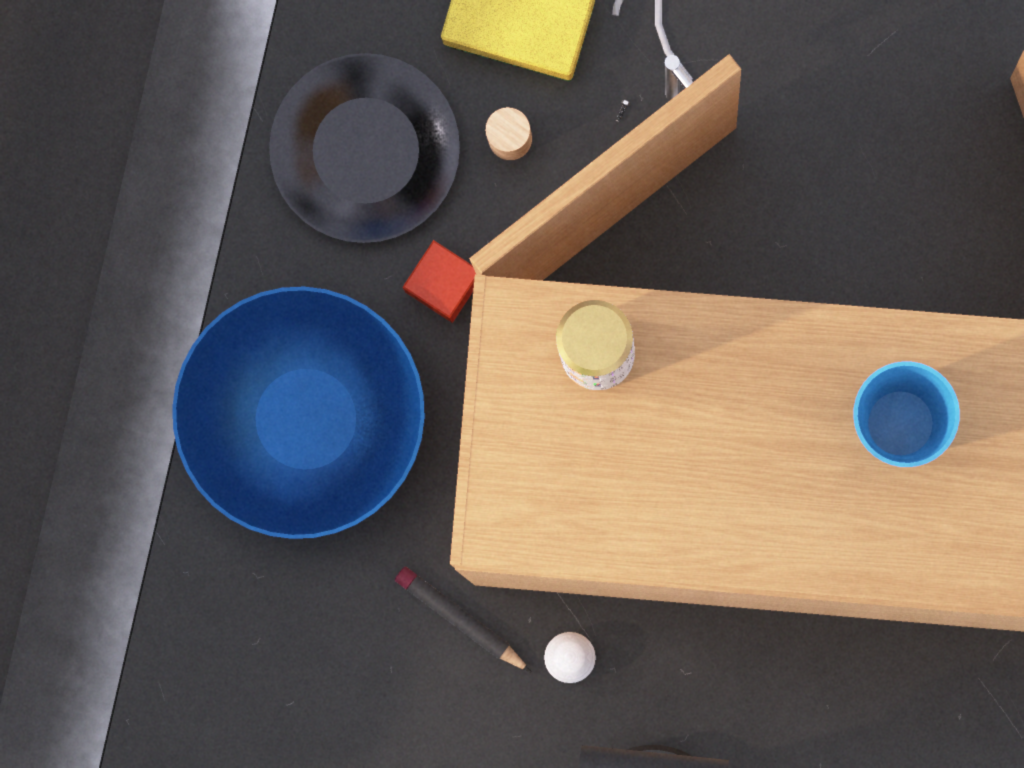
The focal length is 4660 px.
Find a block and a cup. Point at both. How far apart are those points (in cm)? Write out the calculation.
Block: at (441, 281), depth ≈ 363.6 cm
Cup: at (906, 414), depth ≈ 333.1 cm
Gap across the image ≈ 35.2 cm
Depth gap = 363.6 - 333.1 = 30.5 cm
Total distance = √(gap across the image² + depth gap²) = √(35.2² + 30.5²) = 46.6 cm
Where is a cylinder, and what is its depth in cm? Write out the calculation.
Position in the image: (509, 133)
Edges: (509, 108), (509, 159)
Size in pixels = 159 - 108 = 51 px
Physical size ≈ 4.1 cm
Depth = focal length × physical size / size in pixels = 4660 × 4.1 / 51 = 374.6 cm
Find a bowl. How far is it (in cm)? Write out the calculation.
Position in the image: (298, 412)
Edges: (173, 413), (423, 413)
Size in pixels = 423 - 173 = 250 px
Physical size ≈ 19.4 cm
Depth = focal length × physical size / size in pixels = 4660 × 19.4 / 250 = 361.6 cm
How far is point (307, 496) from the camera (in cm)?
365.6
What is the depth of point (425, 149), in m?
3.683
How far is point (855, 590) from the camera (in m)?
3.326
